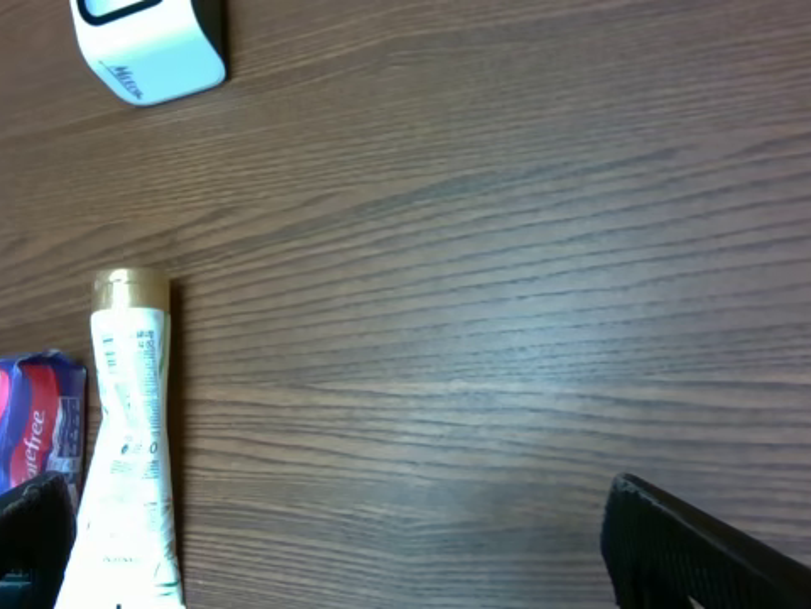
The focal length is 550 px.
If the gripper were to line up with the white tube, would it shift left or right?
a. left
b. right
Answer:
a.
If the gripper were to line up with the white scanner, would it shift left or right?
a. left
b. right
Answer:
a.
Please tell me the depth of the white scanner as seen from the camera.
a. 35.3 cm
b. 7.7 cm
c. 21.2 cm
d. 12.8 cm
Answer:
a.
wrist cam says up or down from the gripper axis for the white scanner?
a. down
b. up
Answer:
b.
Should the arm shift up or down, in the image from its camera, to be aimed at the white tube?
a. up
b. down
Answer:
b.
